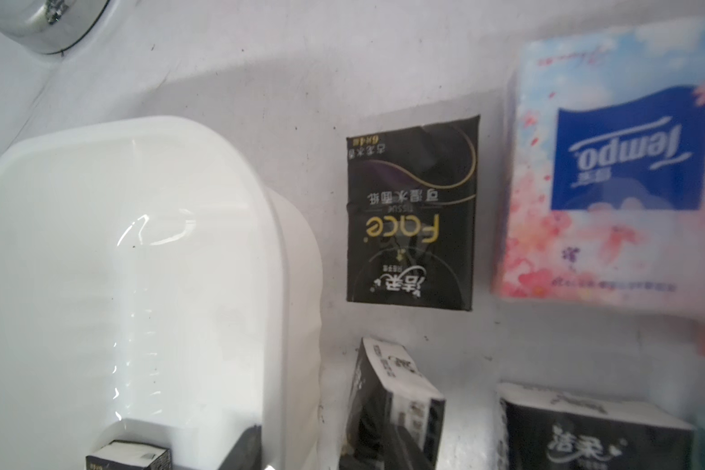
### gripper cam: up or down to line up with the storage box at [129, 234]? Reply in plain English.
The answer is up.

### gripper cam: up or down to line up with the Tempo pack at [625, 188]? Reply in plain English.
The answer is up.

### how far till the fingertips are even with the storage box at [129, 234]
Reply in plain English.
4.1 in.

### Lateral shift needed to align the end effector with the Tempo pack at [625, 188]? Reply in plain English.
About 3.1 in right.

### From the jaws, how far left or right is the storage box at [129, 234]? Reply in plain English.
4.6 in left.

